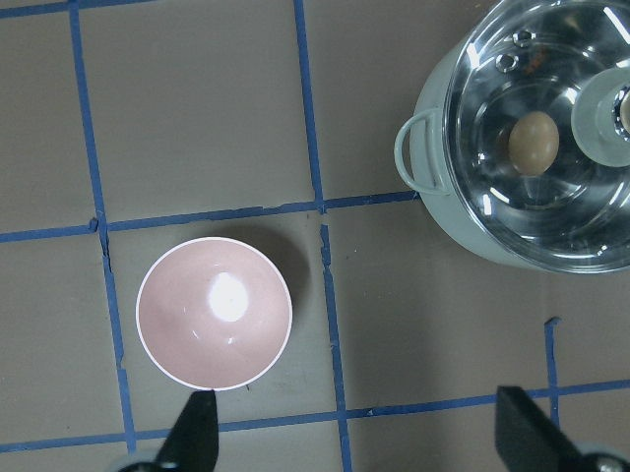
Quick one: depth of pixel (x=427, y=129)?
37.7cm
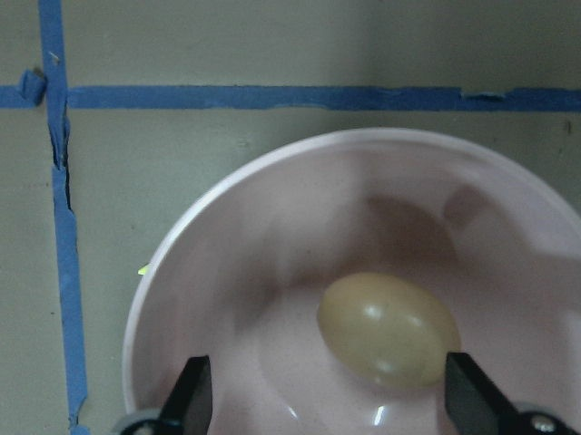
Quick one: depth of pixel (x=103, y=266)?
19.3cm
